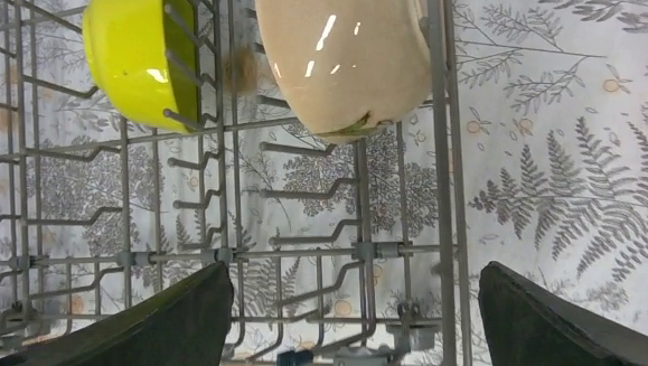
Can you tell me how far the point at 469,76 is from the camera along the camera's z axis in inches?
12.89

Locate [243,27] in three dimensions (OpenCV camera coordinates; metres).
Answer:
(-0.062, -0.120, 0.389)

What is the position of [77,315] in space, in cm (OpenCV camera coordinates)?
(-21.2, 11.4, 42.3)

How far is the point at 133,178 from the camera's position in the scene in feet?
1.364

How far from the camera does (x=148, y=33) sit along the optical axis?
28.6 centimetres

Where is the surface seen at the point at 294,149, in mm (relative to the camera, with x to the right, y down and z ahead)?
(-20, -23, 350)

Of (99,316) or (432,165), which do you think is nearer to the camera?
(432,165)

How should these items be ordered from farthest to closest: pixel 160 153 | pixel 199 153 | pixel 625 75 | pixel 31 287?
pixel 31 287 → pixel 160 153 → pixel 199 153 → pixel 625 75

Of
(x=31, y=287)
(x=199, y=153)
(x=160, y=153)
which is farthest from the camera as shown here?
(x=31, y=287)

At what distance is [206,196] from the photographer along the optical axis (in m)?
0.389

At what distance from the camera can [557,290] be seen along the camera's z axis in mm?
298

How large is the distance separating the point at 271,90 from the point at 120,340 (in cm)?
30.7

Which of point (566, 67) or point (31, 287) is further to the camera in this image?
point (31, 287)

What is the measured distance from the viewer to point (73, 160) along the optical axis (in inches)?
17.24

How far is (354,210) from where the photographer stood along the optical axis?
0.348 metres

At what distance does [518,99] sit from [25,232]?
1.221ft

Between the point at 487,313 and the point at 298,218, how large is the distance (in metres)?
0.238

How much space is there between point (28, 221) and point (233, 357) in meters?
0.187

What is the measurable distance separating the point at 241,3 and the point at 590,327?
365 mm

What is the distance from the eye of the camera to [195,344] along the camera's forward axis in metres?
0.116

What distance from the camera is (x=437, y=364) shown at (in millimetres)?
321

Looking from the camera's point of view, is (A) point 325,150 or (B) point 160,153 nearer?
(A) point 325,150

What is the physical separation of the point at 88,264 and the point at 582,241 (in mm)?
391
